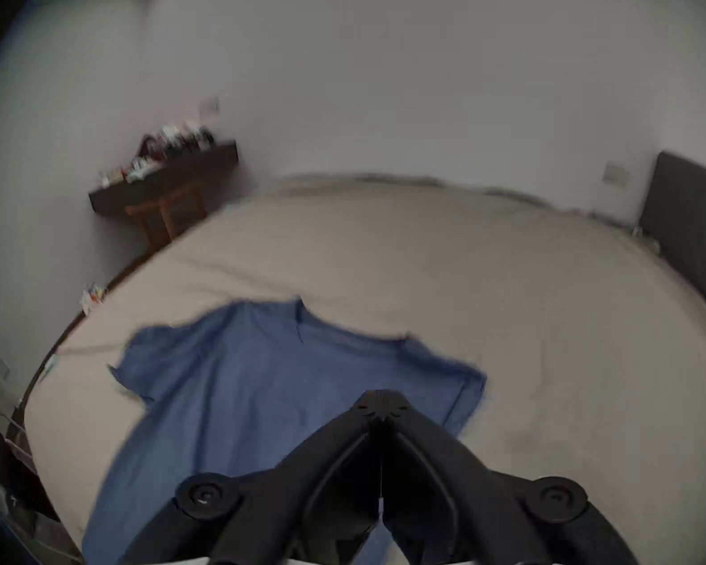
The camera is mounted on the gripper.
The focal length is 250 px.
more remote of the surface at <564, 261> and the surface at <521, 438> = surface at <564, 261>
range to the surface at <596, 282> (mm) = 423
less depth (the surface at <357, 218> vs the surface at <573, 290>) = surface at <573, 290>
